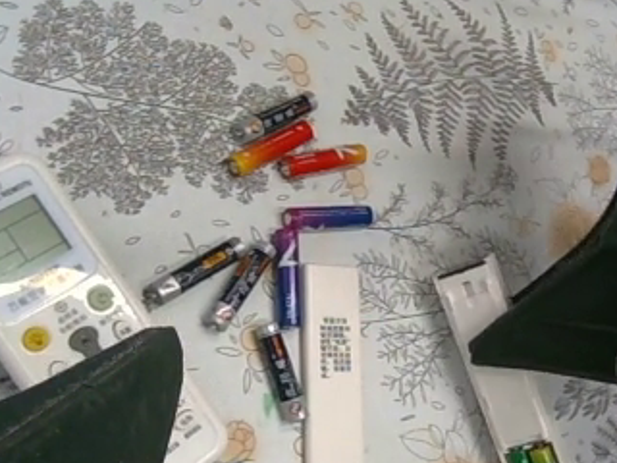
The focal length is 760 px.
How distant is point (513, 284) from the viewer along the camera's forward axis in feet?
1.32

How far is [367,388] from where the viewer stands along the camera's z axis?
0.34 meters

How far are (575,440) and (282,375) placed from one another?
0.18 metres

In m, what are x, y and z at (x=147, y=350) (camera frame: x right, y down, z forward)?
(-0.028, 0.021, 0.138)

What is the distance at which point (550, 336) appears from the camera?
0.33m

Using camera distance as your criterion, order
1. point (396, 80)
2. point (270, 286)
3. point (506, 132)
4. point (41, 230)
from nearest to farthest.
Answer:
point (41, 230) < point (270, 286) < point (396, 80) < point (506, 132)

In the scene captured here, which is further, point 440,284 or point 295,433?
point 440,284

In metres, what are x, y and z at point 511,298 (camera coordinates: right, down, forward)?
(0.109, 0.036, 0.394)

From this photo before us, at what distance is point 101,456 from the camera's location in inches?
4.61

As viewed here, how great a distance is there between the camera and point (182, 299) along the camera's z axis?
1.031 feet

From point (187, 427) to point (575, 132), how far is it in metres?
0.30

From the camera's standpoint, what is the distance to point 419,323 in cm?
36.6

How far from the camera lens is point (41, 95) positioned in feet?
1.01

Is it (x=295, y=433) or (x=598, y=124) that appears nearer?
(x=295, y=433)

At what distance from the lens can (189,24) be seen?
0.34m

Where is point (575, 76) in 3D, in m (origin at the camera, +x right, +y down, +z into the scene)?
(0.169, -0.098, 0.465)

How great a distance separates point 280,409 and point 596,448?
197 mm

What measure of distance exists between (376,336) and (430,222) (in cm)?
6.9

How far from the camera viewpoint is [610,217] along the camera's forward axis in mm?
311

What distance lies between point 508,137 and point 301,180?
140 millimetres

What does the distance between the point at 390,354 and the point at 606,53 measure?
272mm

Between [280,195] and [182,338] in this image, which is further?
[280,195]

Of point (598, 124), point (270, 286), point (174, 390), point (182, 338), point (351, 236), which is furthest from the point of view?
point (598, 124)
